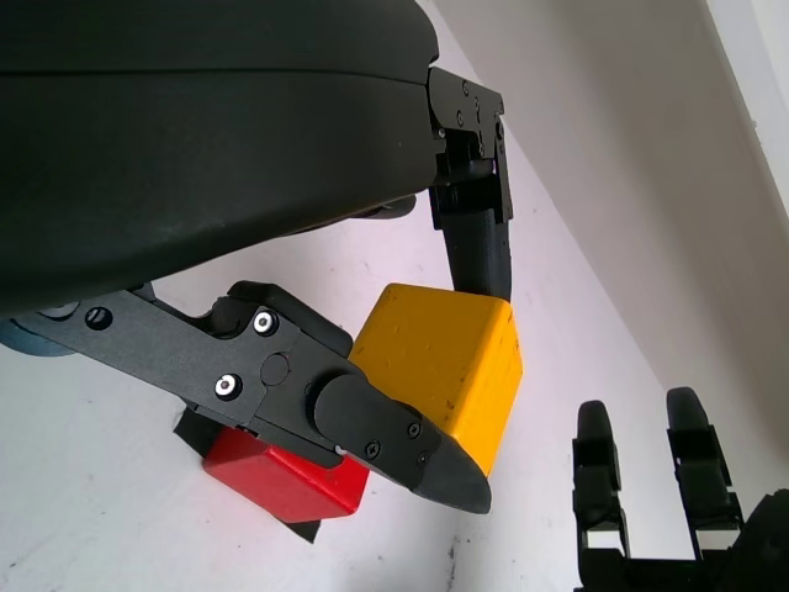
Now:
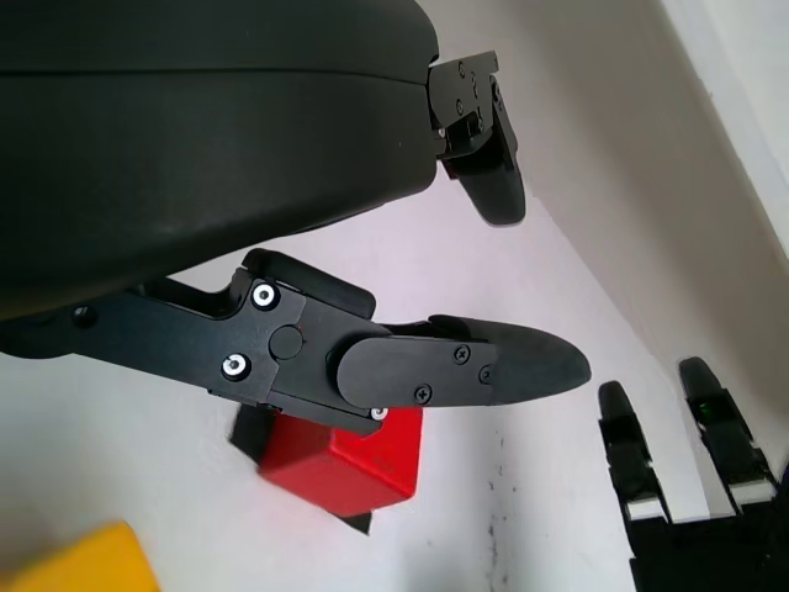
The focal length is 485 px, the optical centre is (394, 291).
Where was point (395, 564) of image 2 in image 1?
[338, 576]
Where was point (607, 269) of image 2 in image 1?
[618, 296]
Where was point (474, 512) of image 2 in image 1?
[435, 531]
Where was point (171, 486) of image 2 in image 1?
[105, 471]
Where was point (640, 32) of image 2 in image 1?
[677, 55]
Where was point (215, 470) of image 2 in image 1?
[155, 459]
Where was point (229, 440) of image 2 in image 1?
[175, 432]
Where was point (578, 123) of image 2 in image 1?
[604, 143]
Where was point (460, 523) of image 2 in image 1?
[418, 541]
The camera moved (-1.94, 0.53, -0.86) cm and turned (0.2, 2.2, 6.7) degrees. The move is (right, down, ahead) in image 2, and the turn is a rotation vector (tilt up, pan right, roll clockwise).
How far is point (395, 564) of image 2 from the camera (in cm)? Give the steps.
Same point in image 1: (338, 576)
Lens distortion: small
Corrected for the turn = (338, 576) rotated by (-0.2, -2.2, -6.7) degrees = (353, 585)
Parallax in x = 353 - 395 = -42 px
Pixels from centre = 353 - 394 = -41 px
Depth = (focal length * move right - pixels from centre * move ahead) / parallax = (485 * (-1.94) - (-41) * (-0.86)) / (-42) = (-940.9 - 35.26) / (-42) = -976.16 / (-42) = 23.2 cm
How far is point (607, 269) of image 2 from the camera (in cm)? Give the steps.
Same point in image 1: (618, 296)
Lens distortion: small
Corrected for the turn = (618, 296) rotated by (-0.2, -2.2, -6.7) degrees = (595, 273)
Parallax in x = 595 - 607 = -12 px
Pixels from centre = 595 - 394 = 201 px
Depth = (focal length * move right - pixels from centre * move ahead) / parallax = (485 * (-1.94) - 201 * (-0.86)) / (-12) = (-940.9 - (-172.86)) / (-12) = -768.04 / (-12) = 64.0 cm
